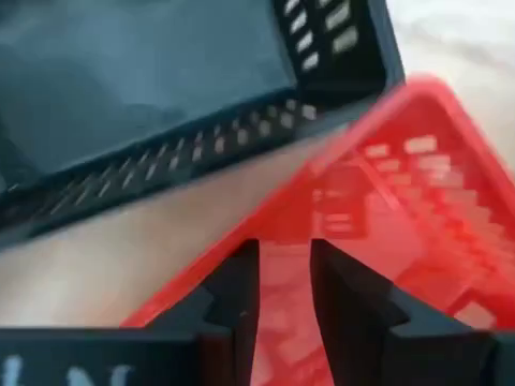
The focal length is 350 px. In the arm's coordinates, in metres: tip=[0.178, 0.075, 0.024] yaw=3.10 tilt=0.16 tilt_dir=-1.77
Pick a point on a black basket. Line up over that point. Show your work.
Black basket: pixel (127, 86)
Where the gripper would land: (278, 220)
Offset right in the image ≈ -0.059 m
Offset up in the image ≈ 0.053 m
Image right, in the arm's axes = (cos(yaw), sin(yaw)) = (cos(3.10), sin(3.10)) = (-0.999, 0.042)
Image up, in the arm's axes = (-sin(yaw), cos(yaw)) = (-0.042, -0.999)
Move = offset right × image right + offset up × image up = -0.059 × (-0.999, 0.042) + 0.053 × (-0.042, -0.999) = (0.057, -0.055) m
Goal = tip + move = (0.178, 0.075) + (0.057, -0.055) = (0.235, 0.020) m
Length of the move = √(0.057² + (-0.055)²) = 0.079 m
Lined up before moving (within 0.02 m)? 0.079 ≥ 0.02, so no
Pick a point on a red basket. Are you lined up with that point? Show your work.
Red basket: pixel (396, 225)
Where the gripper would land: (278, 220)
Offset right in the image ≈ 0.049 m
Offset up in the image ≈ -0.002 m
Image right, in the arm's axes = (cos(yaw), sin(yaw)) = (cos(3.10), sin(3.10)) = (-0.999, 0.042)
Image up, in the arm's axes = (-sin(yaw), cos(yaw)) = (-0.042, -0.999)
Move = offset right × image right + offset up × image up = 0.049 × (-0.999, 0.042) + (-0.002) × (-0.042, -0.999) = (-0.049, 0.004) m
Goal = tip + move = (0.178, 0.075) + (-0.049, 0.004) = (0.129, 0.079) m
Length of the move = √((-0.049)² + 0.004²) = 0.049 m
Lined up (within 0.02 m)? 0.049 ≥ 0.02, so no
